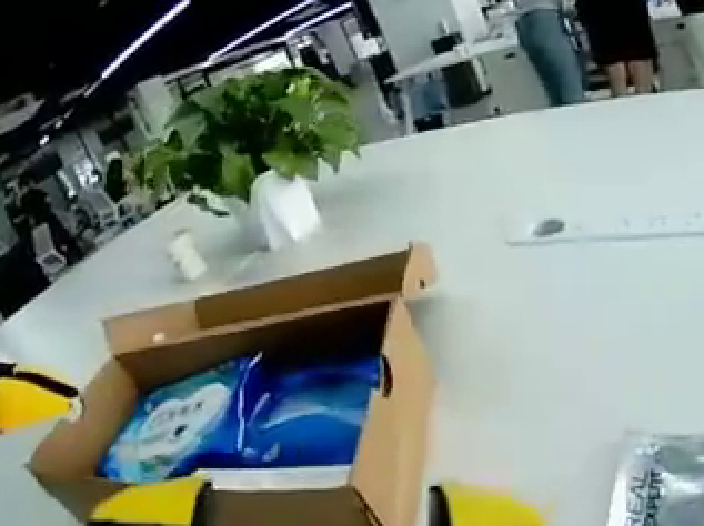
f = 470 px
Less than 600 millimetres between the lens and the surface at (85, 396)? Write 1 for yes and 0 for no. 1
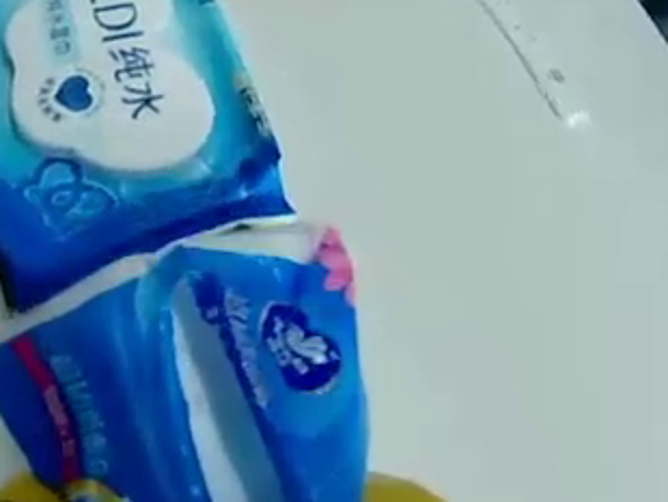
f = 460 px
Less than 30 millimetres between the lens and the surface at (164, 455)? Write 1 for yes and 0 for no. 0
